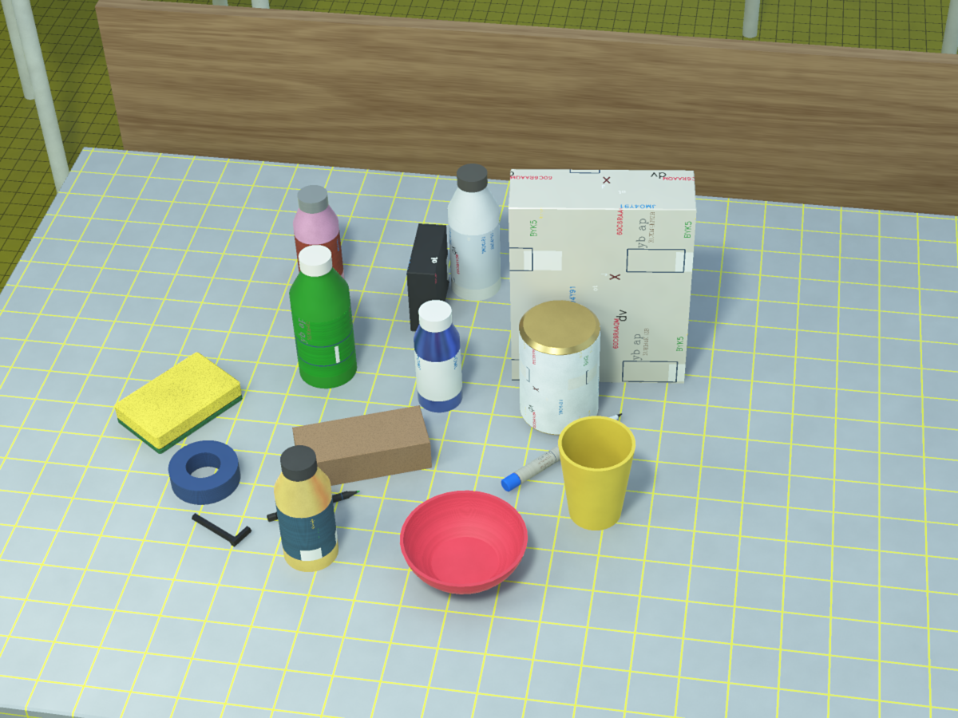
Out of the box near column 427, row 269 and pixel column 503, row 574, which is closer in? Pixel column 503, row 574
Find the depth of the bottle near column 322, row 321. Approx. 162 cm
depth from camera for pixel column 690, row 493 Approx. 156 cm
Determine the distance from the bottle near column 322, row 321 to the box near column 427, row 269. Approx. 13 cm
